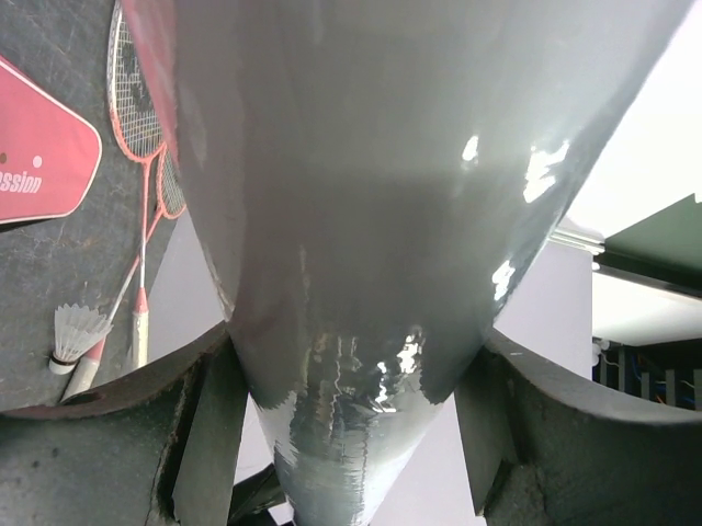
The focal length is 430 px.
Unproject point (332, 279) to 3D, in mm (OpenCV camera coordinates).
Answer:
(-4, 3, 74)

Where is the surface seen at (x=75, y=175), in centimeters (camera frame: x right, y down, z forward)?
(-28.5, -8.9, 42.9)

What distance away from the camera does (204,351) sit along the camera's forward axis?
0.105 metres

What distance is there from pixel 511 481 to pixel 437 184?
6.8 cm

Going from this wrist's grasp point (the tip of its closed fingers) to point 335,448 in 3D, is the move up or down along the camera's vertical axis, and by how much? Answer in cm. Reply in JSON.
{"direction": "down", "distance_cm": 3.4}

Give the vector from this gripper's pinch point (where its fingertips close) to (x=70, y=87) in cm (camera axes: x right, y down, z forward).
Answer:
(-28.7, -19.7, 27.8)

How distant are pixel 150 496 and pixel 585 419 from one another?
0.073 m

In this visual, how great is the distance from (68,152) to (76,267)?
168 mm

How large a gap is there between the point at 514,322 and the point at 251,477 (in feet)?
2.223

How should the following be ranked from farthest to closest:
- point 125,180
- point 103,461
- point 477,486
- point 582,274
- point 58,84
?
point 582,274
point 125,180
point 58,84
point 477,486
point 103,461

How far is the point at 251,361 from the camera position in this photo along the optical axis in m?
0.107

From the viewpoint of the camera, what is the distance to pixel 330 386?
98 mm

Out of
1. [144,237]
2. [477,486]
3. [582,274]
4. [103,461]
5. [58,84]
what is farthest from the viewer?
[582,274]

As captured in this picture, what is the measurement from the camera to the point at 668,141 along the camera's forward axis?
67.9 cm

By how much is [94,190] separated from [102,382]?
1.072ft

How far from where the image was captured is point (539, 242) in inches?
3.19

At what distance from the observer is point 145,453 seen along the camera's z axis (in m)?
0.073

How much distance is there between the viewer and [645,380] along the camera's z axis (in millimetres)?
2010

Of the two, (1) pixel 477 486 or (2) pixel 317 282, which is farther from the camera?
(1) pixel 477 486

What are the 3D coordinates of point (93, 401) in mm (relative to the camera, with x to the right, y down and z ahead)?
(-45, 24, 73)

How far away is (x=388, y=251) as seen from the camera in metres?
0.069

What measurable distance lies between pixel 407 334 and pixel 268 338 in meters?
0.030

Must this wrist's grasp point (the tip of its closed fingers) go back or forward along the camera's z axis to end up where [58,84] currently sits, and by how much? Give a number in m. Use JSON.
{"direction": "forward", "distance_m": 0.260}

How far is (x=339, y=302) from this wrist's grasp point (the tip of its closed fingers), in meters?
0.073

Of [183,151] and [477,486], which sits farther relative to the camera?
[477,486]

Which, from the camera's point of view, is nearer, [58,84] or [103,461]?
[103,461]

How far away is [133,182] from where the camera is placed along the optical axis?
0.608 m
